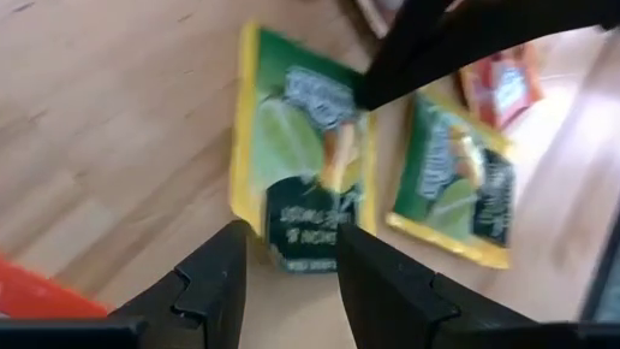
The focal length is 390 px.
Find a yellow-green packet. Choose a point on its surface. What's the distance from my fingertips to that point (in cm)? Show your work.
Where the fingertips would meet: pixel (299, 242), depth ≈ 11.0 cm
Yellow-green packet: pixel (302, 154), depth ≈ 13.2 cm
Ahead = object depth − fingertip depth = 13.2 − 11.0 = 2.2 cm
Right of the fingertips ≈ 0.3 cm
Down from the fingertips ≈ -2.6 cm
Straight-line distance = √(ahead² + right² + down²) = √(2.2² + 0.3² + (-2.6)²) = 3.4 cm
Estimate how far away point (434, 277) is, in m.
0.073
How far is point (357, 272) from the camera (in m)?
0.088
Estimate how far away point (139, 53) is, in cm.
10.9
